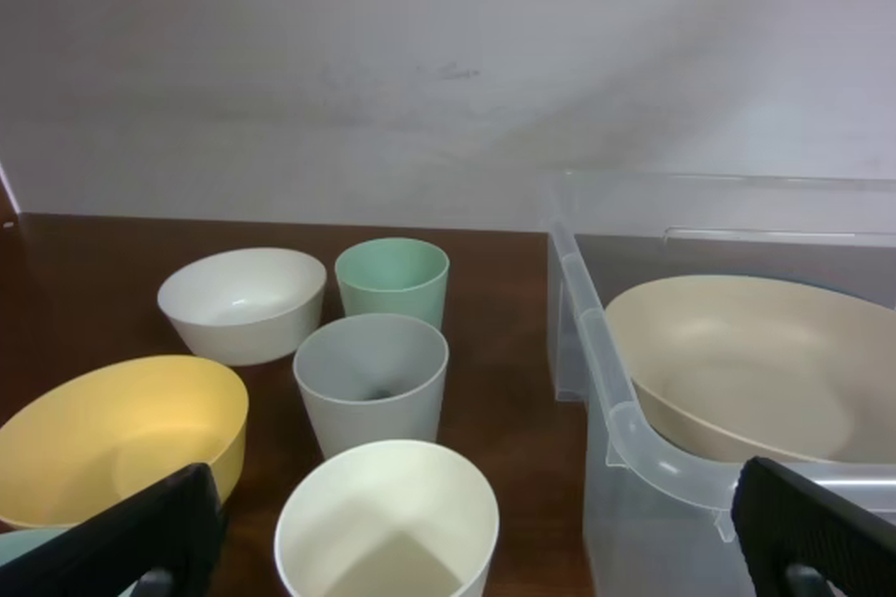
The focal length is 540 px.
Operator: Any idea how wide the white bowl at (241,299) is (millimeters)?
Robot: 113
